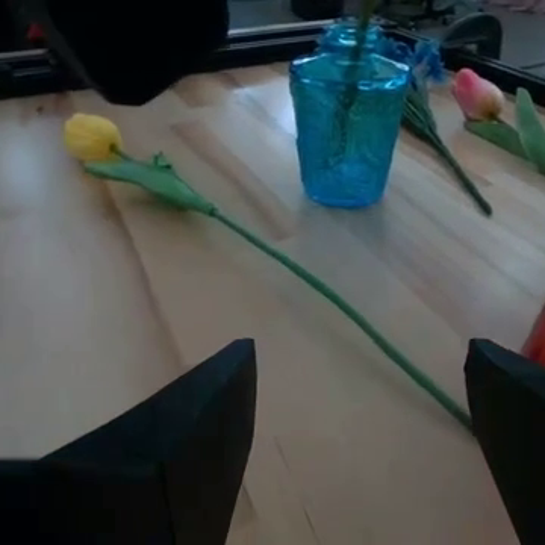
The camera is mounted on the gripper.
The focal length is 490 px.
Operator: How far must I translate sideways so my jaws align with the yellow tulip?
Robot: Close to 0.163 meters to the left.
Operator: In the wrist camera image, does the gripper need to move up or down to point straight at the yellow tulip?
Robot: Up in the wrist-cam view.
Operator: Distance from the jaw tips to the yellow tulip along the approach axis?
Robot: I'd say 0.241 meters.
